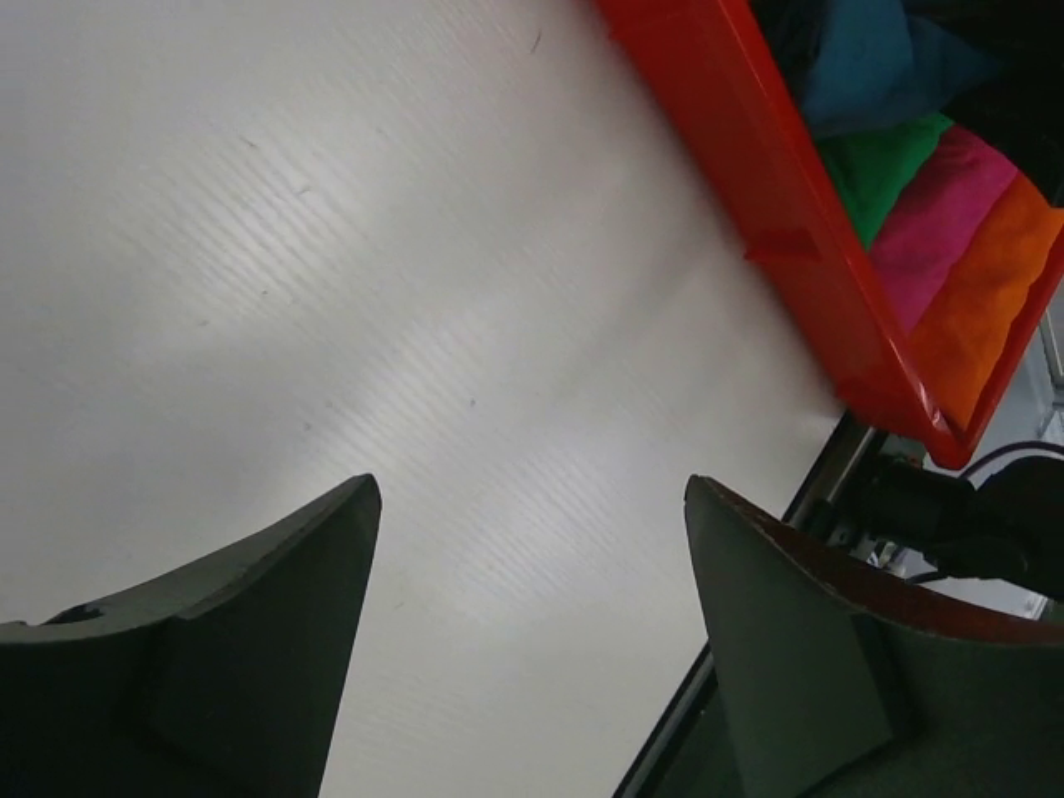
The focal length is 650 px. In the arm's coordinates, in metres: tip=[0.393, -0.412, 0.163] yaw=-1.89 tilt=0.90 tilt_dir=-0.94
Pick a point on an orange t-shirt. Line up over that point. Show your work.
Orange t-shirt: pixel (998, 300)
Spot straight below the gripper: (329, 404)
Offset right in the image: about 0.429 m
Offset up in the image: about 0.040 m
Image right, in the arm's axes = (cos(yaw), sin(yaw)) = (cos(-1.89), sin(-1.89)) = (-0.314, -0.949)
Image up, in the arm's axes = (-sin(yaw), cos(yaw)) = (0.949, -0.314)
Move = offset right * image right + offset up * image up = 0.429 * (-0.314, -0.949) + 0.040 * (0.949, -0.314) = (-0.097, -0.420) m
New position = tip + move = (0.393, -0.412) + (-0.097, -0.420) = (0.296, -0.832) m
Distance to move = sqrt((-0.097)^2 + (-0.420)^2) = 0.431 m
Lined up to begin with (within 0.02 m)? 0.431 >= 0.02, so no
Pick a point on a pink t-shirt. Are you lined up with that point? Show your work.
Pink t-shirt: pixel (956, 208)
Spot straight below the gripper: (329, 404)
Offset right in the image: about 0.382 m
Offset up in the image: about 0.098 m
Image right, in the arm's axes = (cos(yaw), sin(yaw)) = (cos(-1.89), sin(-1.89)) = (-0.314, -0.949)
Image up, in the arm's axes = (-sin(yaw), cos(yaw)) = (0.949, -0.314)
Move = offset right * image right + offset up * image up = 0.382 * (-0.314, -0.949) + 0.098 * (0.949, -0.314) = (-0.027, -0.393) m
New position = tip + move = (0.393, -0.412) + (-0.027, -0.393) = (0.366, -0.805) m
Distance to move = sqrt((-0.027)^2 + (-0.393)^2) = 0.394 m
Lined up (within 0.02 m)? 0.394 >= 0.02, so no
